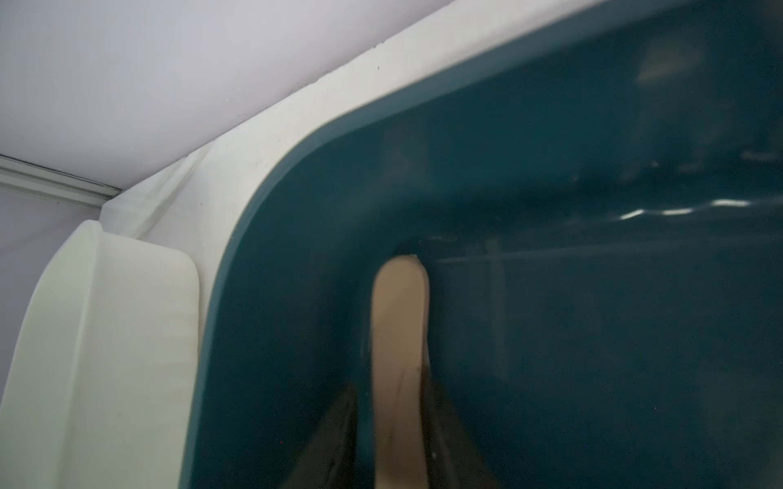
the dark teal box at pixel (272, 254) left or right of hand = Left.
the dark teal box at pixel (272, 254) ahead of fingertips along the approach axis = 14 mm.
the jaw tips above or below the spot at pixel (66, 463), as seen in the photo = Above.
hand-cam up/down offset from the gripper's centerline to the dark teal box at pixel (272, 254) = Up by 45 mm.
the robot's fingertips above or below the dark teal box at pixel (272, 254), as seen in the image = Below.
